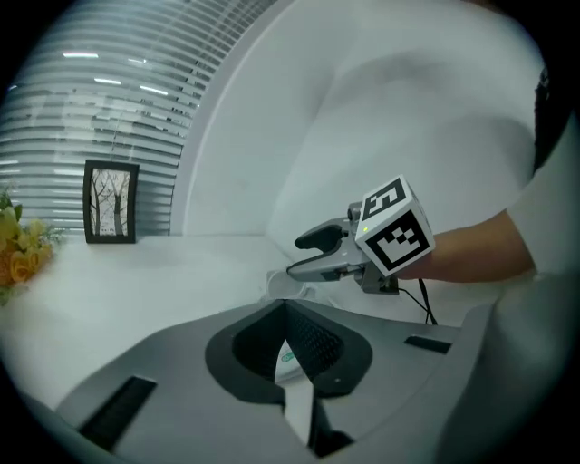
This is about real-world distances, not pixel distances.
Point [178, 310] lies at a distance from point [190, 280] of about 6.8 centimetres.
The distance from point [212, 130] to point [382, 173] is 41.2 centimetres.
Taking depth into account, point [189, 289] and point [209, 201] are 22.8 centimetres apart.
From the viewpoint of this photo, point [212, 130] is 24.2 centimetres away.
In this photo, of point [178, 310] and point [283, 154], the one closer to the camera is point [178, 310].
As far as I can tell, point [382, 173] is 28.0 centimetres from the camera.
The extra depth of point [209, 201] over point [189, 289] is 13.0 centimetres.
